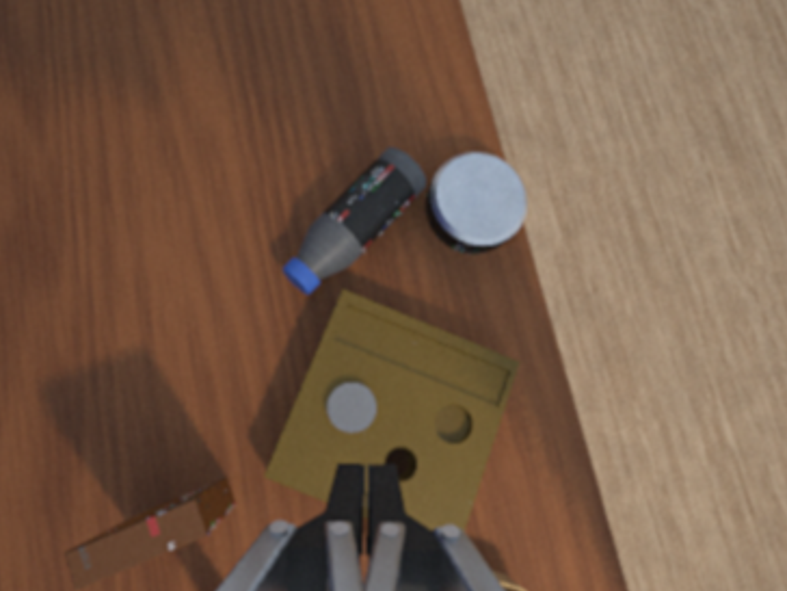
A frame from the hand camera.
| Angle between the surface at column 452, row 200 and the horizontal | 0 deg |
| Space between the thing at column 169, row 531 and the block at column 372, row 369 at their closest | 1.2 inches |
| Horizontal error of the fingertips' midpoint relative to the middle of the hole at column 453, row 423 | 3.6 inches |
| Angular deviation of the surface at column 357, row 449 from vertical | 90 deg |
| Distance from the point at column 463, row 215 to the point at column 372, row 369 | 5.9 inches |
